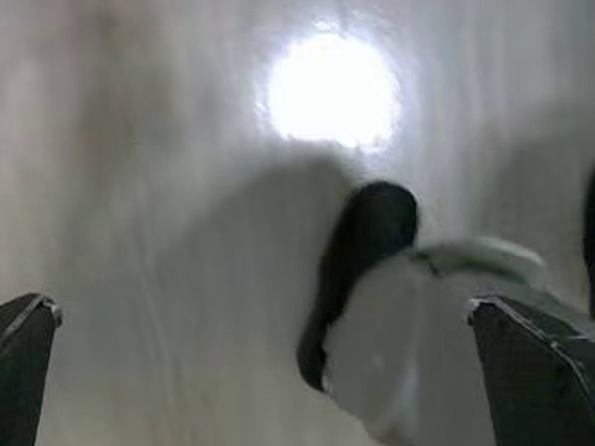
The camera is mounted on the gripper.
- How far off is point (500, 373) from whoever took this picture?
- 10.7 cm.
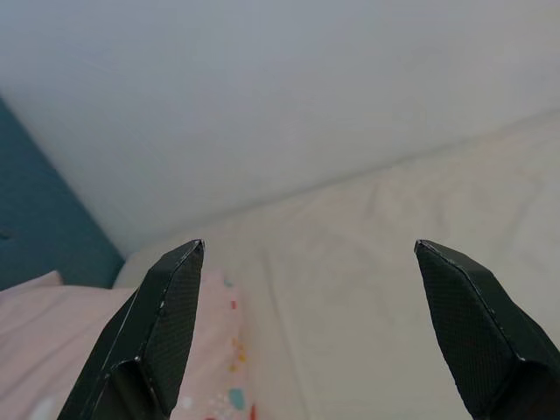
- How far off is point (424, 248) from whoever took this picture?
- 11.0 cm.
